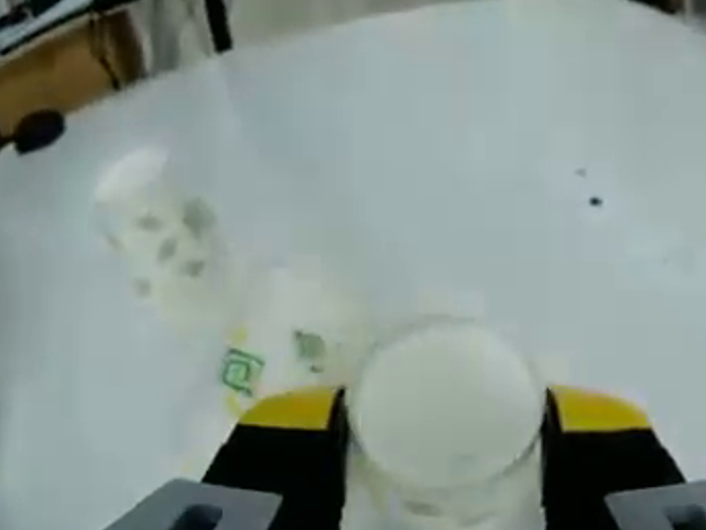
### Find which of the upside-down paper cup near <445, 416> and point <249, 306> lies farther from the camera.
point <249, 306>

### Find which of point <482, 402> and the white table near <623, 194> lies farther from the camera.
the white table near <623, 194>

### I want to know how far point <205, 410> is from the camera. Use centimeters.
20.4cm

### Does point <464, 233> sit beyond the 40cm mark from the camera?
no

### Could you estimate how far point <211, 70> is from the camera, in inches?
20.6in

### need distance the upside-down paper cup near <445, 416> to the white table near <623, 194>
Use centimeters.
25.2cm

